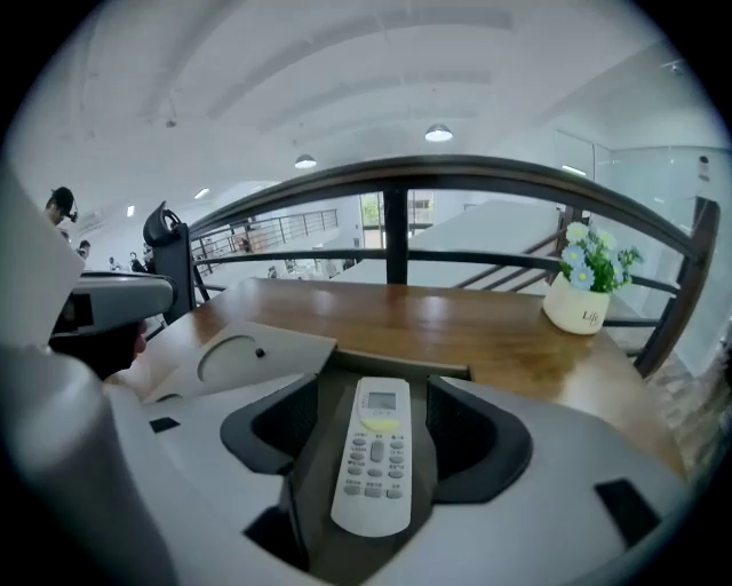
Input: Estimate depth: the wooden table @ [458, 321]. (Unit: cm) Answer in a sentence.
Output: The distance between the lens and the wooden table @ [458, 321] is 26.9 centimetres.
Input: Estimate depth: the container @ [451, 370]. (Unit: cm) Answer in a sentence.
Output: The distance between the lens and the container @ [451, 370] is 15.1 centimetres.
Input: Estimate depth: the point at [230, 319]. (Unit: cm) Answer in a sentence.
Output: The distance between the lens and the point at [230, 319] is 34.3 centimetres.
Input: Estimate depth: the point at [356, 133]. (Unit: cm) Answer in a sentence.
Output: The distance between the lens and the point at [356, 133] is 399.9 centimetres.
Input: Estimate depth: the dark railing @ [395, 228]. (Unit: cm) Answer in a sentence.
Output: The distance between the lens and the dark railing @ [395, 228] is 41.8 centimetres.
Input: Estimate depth: the point at [466, 310]. (Unit: cm) Answer in a sentence.
Output: The distance between the lens and the point at [466, 310] is 29.1 centimetres.
Input: distance from camera to the point at [451, 319]? (Unit: cm) Answer in a sentence.
Output: Looking through the camera, the point at [451, 319] is about 27.4 centimetres away.
